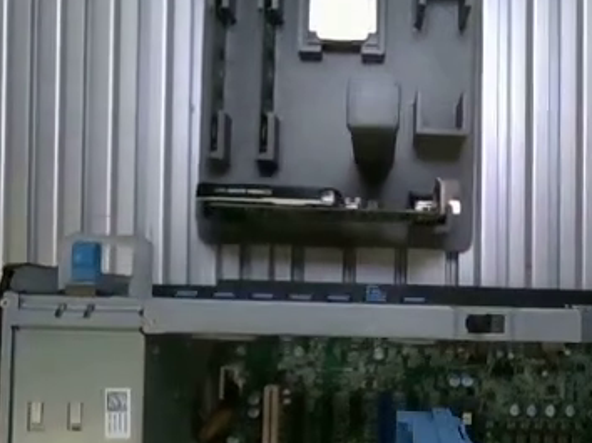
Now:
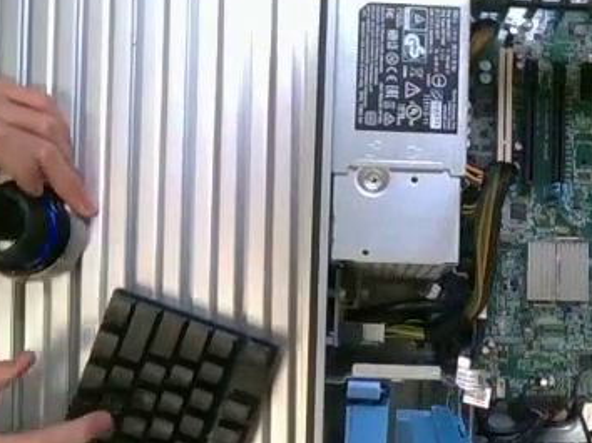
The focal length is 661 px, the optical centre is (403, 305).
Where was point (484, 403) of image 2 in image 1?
out of view
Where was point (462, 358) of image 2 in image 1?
out of view
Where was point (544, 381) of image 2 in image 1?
out of view
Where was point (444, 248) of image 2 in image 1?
out of view
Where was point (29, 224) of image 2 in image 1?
out of view
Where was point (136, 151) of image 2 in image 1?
out of view
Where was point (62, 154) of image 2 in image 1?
out of view
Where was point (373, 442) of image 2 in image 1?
out of view
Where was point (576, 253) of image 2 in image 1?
out of view
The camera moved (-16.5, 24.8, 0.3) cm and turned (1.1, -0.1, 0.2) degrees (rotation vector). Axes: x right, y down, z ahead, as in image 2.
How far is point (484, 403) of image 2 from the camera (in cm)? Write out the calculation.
Same point in image 1: out of view, so can't triangulate
Depth ≈ 41.5 cm
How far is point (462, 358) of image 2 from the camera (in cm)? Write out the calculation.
Same point in image 1: out of view, so can't triangulate
Depth ≈ 41.5 cm
